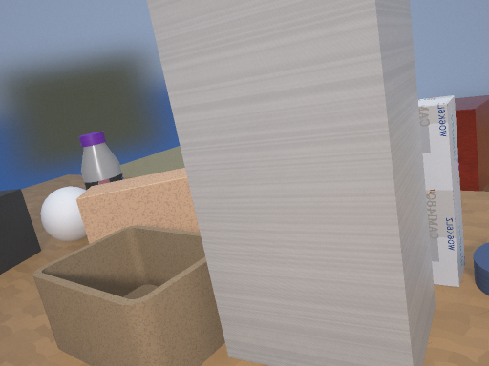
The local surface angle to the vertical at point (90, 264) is 0 deg.
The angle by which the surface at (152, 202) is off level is 90 deg.
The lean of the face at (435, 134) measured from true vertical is 0 deg.
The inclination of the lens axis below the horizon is 14 deg.
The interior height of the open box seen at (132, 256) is 5.6 centimeters.
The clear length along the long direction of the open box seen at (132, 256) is 12.0 centimeters.
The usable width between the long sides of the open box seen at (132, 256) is 8.6 centimeters.
